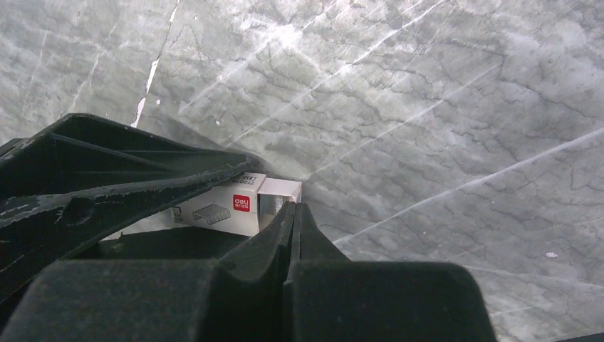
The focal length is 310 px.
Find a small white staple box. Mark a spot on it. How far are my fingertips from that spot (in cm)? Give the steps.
Where the fingertips would meet: at (295, 208), depth ≈ 14.9 cm
Small white staple box: at (236, 209), depth ≈ 15.6 cm
Ahead = object depth - fingertip depth = 15.6 - 14.9 = 0.7 cm
Right of the fingertips ≈ -3.0 cm
Down from the fingertips ≈ 0.2 cm
Distance = √(ahead² + right² + down²) = √(0.7² + (-3.0)² + 0.2²) = 3.1 cm
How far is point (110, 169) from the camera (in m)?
0.13
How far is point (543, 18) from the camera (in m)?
0.11
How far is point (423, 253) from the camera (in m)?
0.16
